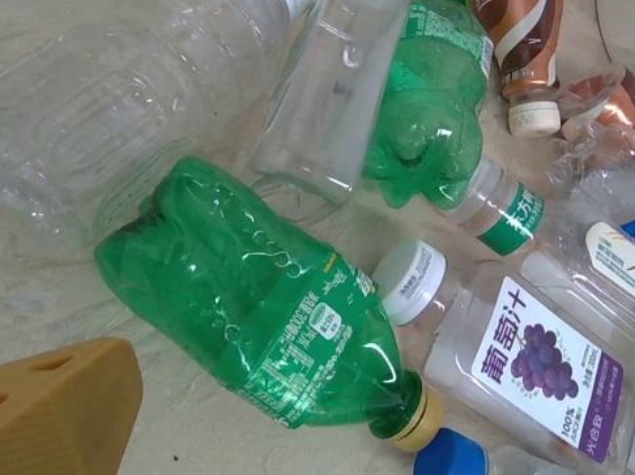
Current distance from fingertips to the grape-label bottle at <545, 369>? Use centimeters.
The grape-label bottle at <545, 369> is 18.7 cm away.

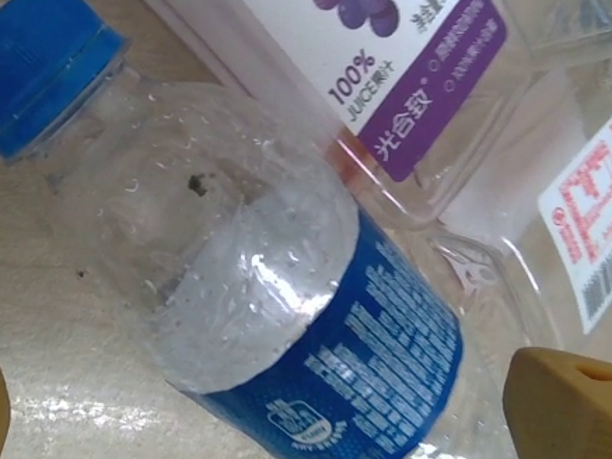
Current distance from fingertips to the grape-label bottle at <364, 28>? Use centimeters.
The grape-label bottle at <364, 28> is 7.5 cm away.

